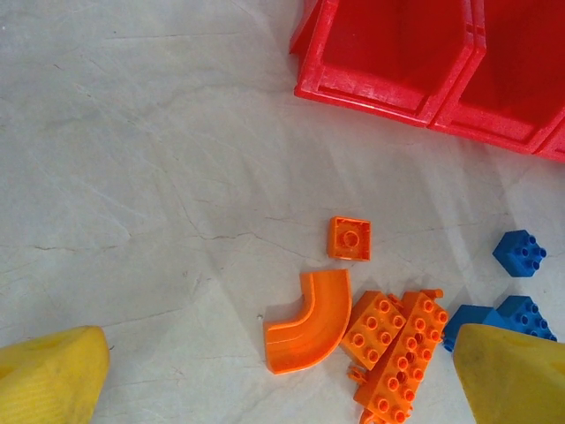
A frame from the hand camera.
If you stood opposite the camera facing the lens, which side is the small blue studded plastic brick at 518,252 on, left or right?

left

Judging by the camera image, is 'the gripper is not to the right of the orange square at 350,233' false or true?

true

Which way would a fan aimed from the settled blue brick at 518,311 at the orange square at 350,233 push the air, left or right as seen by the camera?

left

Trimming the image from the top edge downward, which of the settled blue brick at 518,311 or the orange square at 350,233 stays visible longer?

the settled blue brick

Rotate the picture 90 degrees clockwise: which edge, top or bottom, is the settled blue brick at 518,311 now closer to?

bottom

